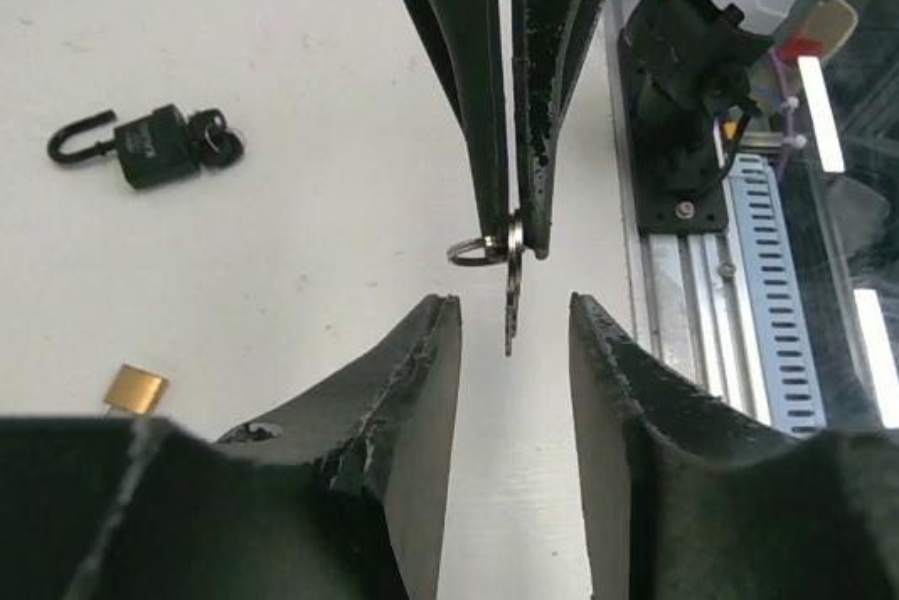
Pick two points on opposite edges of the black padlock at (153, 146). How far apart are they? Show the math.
Actual span ~ 14.1 cm
Edge pixels: (51, 157), (237, 138)
Apparent span = sqrt((237 - 51)**2 + (157 - 138)**2) = 187 px
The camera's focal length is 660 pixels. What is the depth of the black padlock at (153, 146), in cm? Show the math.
Distance = focal length * actual span / apparent span = 660 * 14.1 / 187 = 49.8 cm
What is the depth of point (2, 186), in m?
0.489
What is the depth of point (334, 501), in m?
0.049
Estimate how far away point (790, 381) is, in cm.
46.2
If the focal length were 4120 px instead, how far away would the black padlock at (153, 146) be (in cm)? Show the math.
Distance = focal length * actual span / apparent span = 4120 * 14.1 / 187 = 310.7 cm
